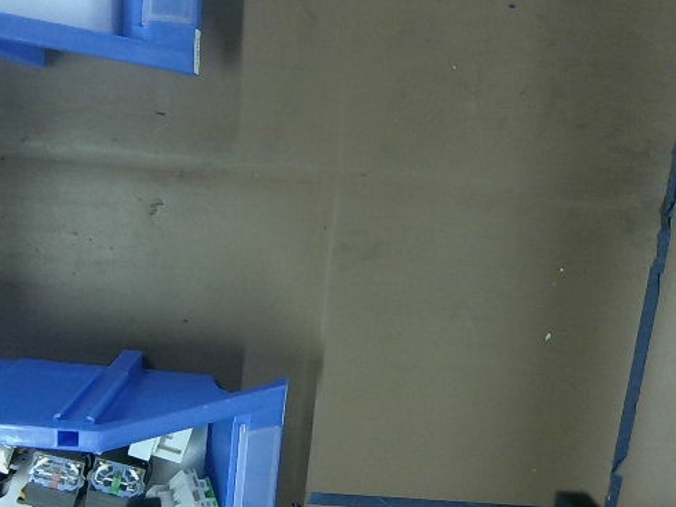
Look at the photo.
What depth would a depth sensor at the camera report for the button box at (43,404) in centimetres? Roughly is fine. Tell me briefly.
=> From the viewpoint of this photo, the button box at (43,404) is 35 centimetres away.
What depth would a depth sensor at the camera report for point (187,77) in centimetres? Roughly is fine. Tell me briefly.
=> From the viewpoint of this photo, point (187,77) is 42 centimetres away.
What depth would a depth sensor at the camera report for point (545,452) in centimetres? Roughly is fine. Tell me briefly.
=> From the viewpoint of this photo, point (545,452) is 48 centimetres away.
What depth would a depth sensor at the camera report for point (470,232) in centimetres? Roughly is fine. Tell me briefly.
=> From the viewpoint of this photo, point (470,232) is 45 centimetres away.
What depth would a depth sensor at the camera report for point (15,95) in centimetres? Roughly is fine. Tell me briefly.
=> From the viewpoint of this photo, point (15,95) is 41 centimetres away.
